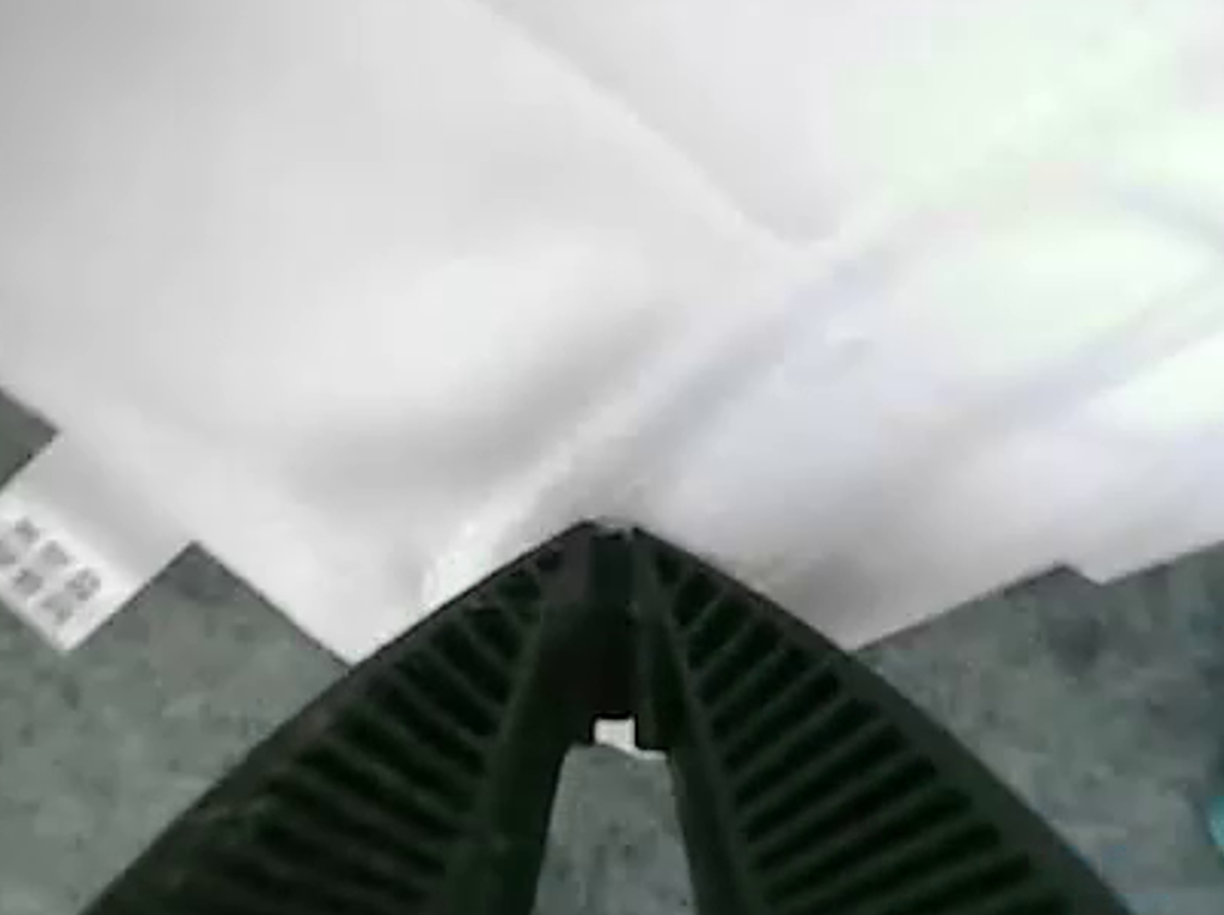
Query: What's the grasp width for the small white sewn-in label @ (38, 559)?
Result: roughly 0.7 inches
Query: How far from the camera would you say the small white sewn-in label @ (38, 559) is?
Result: roughly 6.1 inches
